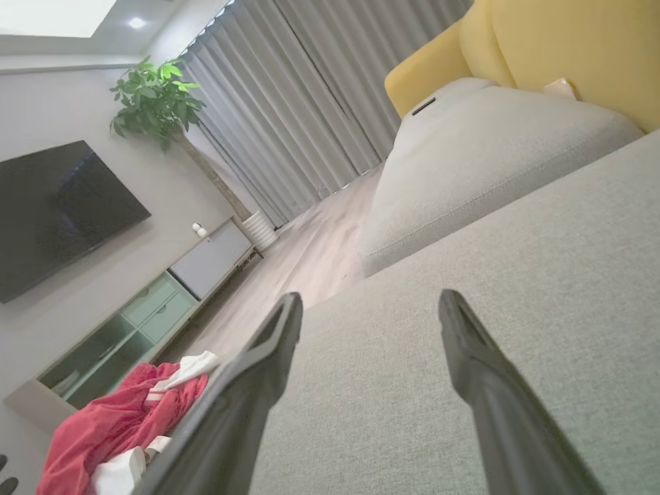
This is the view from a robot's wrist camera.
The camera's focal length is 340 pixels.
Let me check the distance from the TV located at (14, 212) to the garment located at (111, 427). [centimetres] 243.9 cm
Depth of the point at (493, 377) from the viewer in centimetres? 6.7 cm
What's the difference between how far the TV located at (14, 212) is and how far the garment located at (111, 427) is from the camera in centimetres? 175.8 cm
